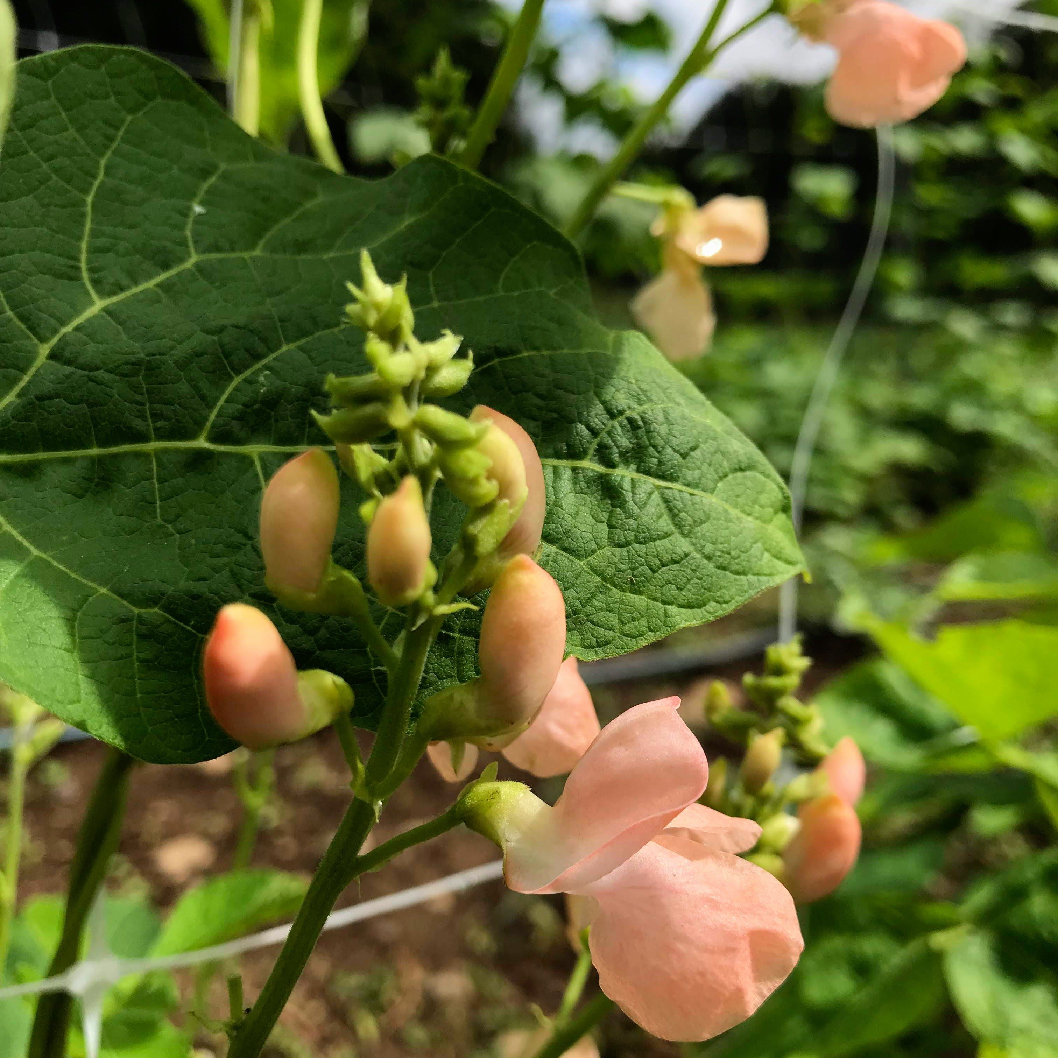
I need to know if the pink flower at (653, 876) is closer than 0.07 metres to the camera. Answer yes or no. no
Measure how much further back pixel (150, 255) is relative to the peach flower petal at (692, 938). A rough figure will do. Roughly 0.03 metres farther from the camera.
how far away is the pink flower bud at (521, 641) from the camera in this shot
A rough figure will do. It's roughly 0.10 metres from the lens.
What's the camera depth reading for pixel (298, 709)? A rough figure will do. Roughly 0.10 metres.
